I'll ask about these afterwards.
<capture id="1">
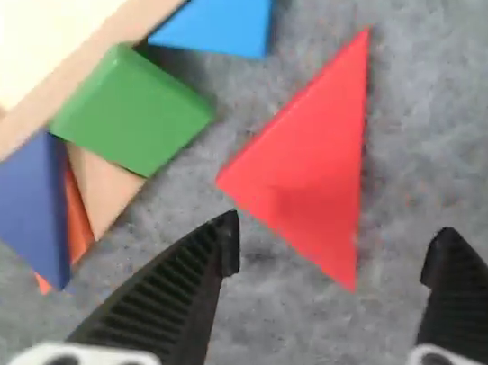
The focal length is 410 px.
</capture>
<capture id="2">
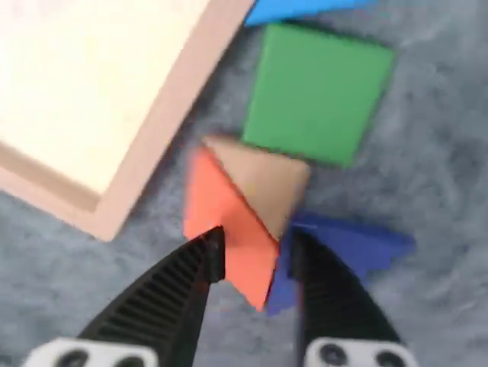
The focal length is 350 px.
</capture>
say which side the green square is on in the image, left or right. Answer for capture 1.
Left.

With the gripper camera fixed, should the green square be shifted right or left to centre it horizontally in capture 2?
Left.

